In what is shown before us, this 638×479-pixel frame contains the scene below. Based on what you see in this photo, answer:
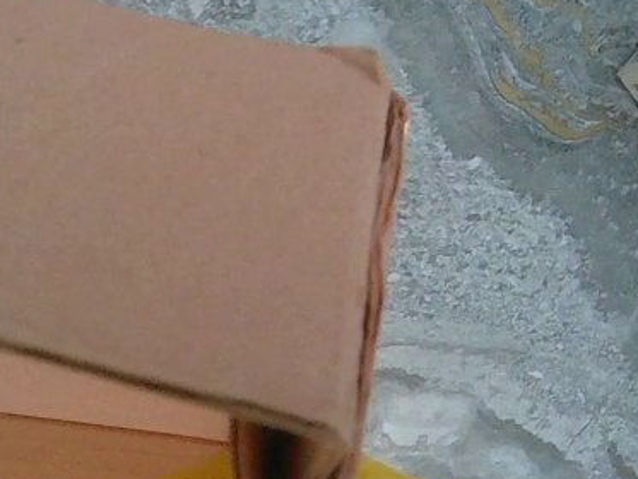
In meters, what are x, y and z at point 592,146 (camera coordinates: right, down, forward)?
(0.066, -0.023, 0.167)

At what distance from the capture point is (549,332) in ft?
0.57

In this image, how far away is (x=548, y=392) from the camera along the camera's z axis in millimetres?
179

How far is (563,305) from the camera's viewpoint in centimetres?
17.4

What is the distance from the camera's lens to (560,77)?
0.16 meters

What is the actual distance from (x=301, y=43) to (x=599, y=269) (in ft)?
0.31

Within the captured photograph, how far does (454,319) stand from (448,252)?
1.7 cm

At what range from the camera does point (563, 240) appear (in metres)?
0.17

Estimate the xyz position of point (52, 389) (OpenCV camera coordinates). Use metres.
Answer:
(-0.054, 0.030, 0.130)

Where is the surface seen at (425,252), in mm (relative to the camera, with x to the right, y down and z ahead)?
(25, 3, 162)

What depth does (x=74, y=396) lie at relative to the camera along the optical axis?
132 millimetres

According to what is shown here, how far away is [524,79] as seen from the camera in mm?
159

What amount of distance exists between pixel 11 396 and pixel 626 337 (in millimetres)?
151

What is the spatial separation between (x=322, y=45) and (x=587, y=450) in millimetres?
128

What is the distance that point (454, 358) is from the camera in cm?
16.9

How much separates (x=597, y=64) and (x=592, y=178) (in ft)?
0.09

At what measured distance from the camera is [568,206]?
169 mm
